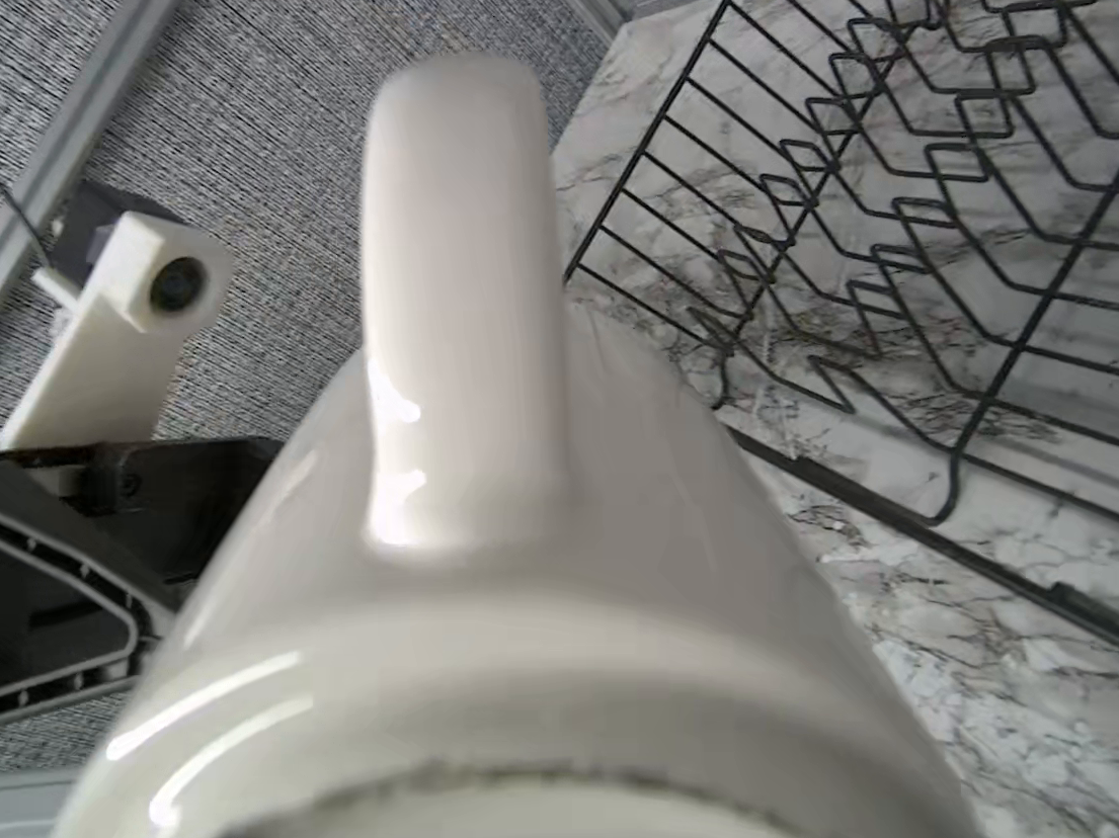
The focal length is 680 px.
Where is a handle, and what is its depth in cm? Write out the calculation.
Location: (462, 250)
Edge pixels: (363, 306), (563, 302)
Apparent size = √((563 − 363)² + (306 − 302)²) = 200 px
True size ≈ 1.8 cm
Distance = focal length × true size / apparent size = 680 × 1.8 / 200 = 6.1 cm
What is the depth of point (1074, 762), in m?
0.248
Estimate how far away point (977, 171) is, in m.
0.375
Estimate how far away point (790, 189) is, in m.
0.478
